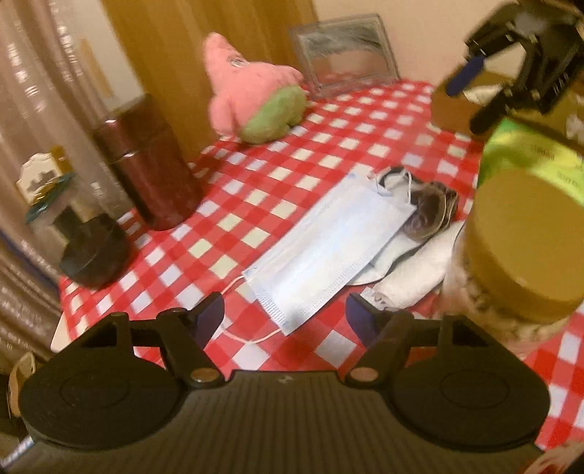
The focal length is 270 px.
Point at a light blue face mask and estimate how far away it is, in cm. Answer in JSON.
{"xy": [337, 237], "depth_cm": 24.8}
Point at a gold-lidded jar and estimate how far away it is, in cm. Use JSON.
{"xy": [515, 272], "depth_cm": 7.8}
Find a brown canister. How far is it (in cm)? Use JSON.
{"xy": [138, 143], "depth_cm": 30.6}
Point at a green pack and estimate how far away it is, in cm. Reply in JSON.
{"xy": [511, 147], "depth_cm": 18.9}
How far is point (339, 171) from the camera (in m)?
0.36
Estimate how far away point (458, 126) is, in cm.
34.5
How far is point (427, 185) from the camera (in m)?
0.24
